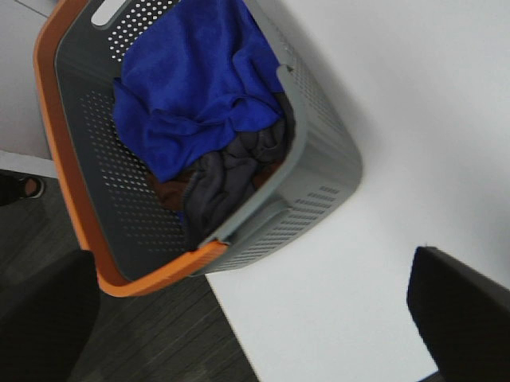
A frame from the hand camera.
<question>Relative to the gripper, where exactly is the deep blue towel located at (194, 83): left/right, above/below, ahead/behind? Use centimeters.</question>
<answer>left 6.9 cm, up 0.1 cm, forward 41.2 cm</answer>
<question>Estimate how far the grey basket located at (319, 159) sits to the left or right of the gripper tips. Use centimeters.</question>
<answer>right 5.7 cm</answer>
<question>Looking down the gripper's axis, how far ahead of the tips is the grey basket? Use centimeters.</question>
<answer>20.2 cm</answer>
